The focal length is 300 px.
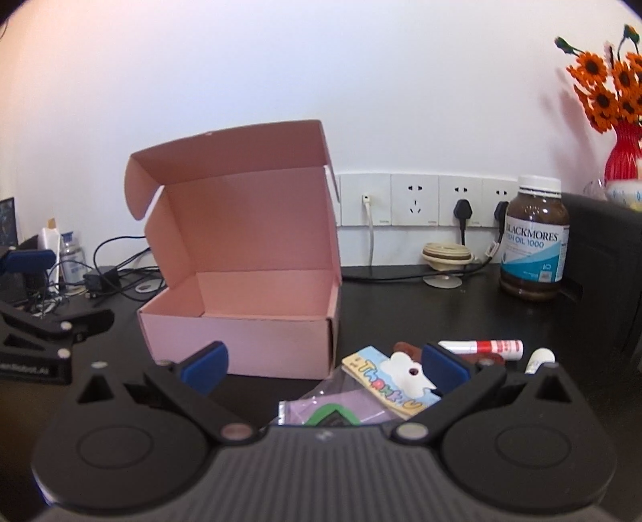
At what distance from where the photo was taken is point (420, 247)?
50.5cm

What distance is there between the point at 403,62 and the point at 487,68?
0.17 meters

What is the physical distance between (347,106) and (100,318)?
46.7cm

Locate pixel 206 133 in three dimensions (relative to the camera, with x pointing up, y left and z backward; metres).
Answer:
(0.109, 0.090, -0.201)

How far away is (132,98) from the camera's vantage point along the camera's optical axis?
45.6 centimetres

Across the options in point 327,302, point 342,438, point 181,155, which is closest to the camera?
point 342,438

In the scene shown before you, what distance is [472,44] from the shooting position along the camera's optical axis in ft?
1.24

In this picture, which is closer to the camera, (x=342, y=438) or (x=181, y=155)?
(x=342, y=438)

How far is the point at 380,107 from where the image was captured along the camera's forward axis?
44.2 cm

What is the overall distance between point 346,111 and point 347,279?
0.925 feet

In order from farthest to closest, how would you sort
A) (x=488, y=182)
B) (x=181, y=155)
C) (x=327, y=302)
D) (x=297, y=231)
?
(x=488, y=182), (x=327, y=302), (x=297, y=231), (x=181, y=155)

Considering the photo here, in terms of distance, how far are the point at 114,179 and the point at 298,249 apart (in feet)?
1.69

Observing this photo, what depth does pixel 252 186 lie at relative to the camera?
0.26 meters

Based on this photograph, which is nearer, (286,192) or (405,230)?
(286,192)

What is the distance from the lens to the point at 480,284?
401mm

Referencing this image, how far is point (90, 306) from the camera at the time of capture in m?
0.38

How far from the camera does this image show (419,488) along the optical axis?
1.50 inches

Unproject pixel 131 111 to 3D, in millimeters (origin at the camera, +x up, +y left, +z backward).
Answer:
(343, 406, -466)

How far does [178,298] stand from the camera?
29.4cm

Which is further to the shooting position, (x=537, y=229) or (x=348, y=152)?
(x=348, y=152)

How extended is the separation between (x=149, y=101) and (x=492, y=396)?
0.68 meters

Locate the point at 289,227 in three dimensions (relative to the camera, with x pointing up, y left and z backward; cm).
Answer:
(4.5, 3.2, -28.5)

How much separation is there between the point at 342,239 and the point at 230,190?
0.28 meters
